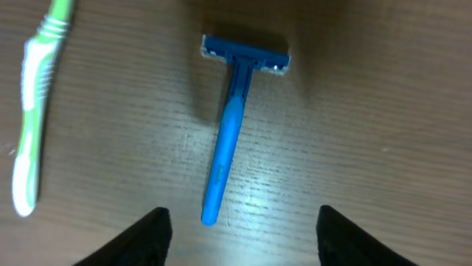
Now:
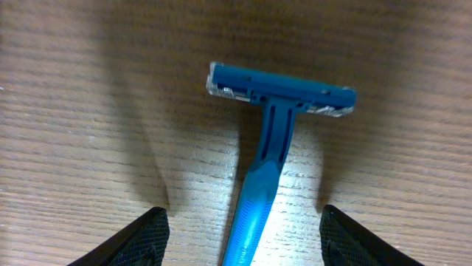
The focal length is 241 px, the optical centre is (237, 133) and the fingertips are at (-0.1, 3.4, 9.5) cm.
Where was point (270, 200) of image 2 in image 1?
[238, 124]
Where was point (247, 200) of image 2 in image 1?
[224, 124]
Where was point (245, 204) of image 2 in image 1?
[222, 127]
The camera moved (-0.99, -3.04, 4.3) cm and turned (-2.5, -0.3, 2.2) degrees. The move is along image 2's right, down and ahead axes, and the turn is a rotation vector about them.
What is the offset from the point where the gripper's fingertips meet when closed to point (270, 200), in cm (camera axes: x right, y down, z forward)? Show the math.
In image 1: (238, 124)
Lens distortion: small
Without the rotation = (238, 124) rotated by (2.5, 0.3, -2.2) degrees = (239, 113)
Parallax in y = 113 − 200 = -87 px
Pixels from centre = 113 − 133 = -20 px
Depth = (focal length × move down − pixels from centre × move ahead) / parallax = (241 × (-3.04) − (-20) × 4.3) / (-87) = (-732.64 − (-86)) / (-87) = -646.64 / (-87) = 7.4 cm
Right of the camera = (x − centre x) × depth / focal length = (270 − 237) × 7.4 / 241 = 1.0 cm
Down from the camera = (y − centre y) × depth / focal length = (200 − 133) × 7.4 / 241 = 2.1 cm
Offset = (right, down, depth) − fingertips = (1.0, 2.1, 7.4) − (-0.1, 3.4, 9.5) = (1.1, -1.3, -2.1) cm
If I closed now, would that point be between the fingertips? no
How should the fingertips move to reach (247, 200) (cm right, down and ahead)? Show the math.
In image 1: (224, 124)
Lens distortion: small
Without the rotation = (224, 124) rotated by (2.5, 0.3, -2.2) degrees = (225, 114)
Parallax in y = 114 − 200 = -86 px
Pixels from centre = 114 − 133 = -19 px
Depth = (focal length × move down − pixels from centre × move ahead) / parallax = (241 × (-3.04) − (-19) × 4.3) / (-86) = (-732.64 − (-81.7)) / (-86) = -650.94 / (-86) = 7.6 cm
Right of the camera = (x − centre x) × depth / focal length = (247 − 237) × 7.6 / 241 = 0.3 cm
Down from the camera = (y − centre y) × depth / focal length = (200 − 133) × 7.6 / 241 = 2.1 cm
Offset = (right, down, depth) − fingertips = (0.3, 2.1, 7.6) − (-0.1, 3.4, 9.5) = (0.4, -1.3, -1.9) cm
If I closed now, would that point be between the fingertips? no
